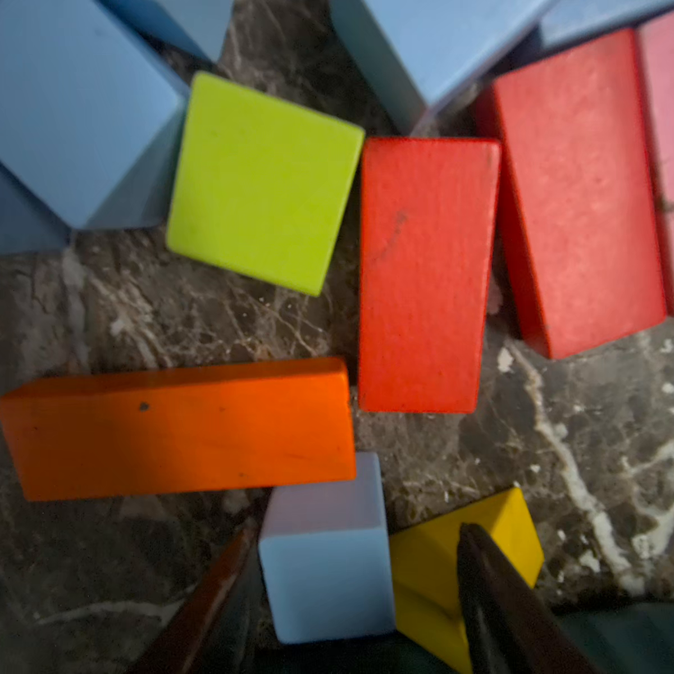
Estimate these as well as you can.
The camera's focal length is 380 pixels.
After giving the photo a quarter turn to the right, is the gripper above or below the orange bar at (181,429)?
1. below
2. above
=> 1
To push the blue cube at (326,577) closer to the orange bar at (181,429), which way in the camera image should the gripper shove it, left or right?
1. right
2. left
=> 2
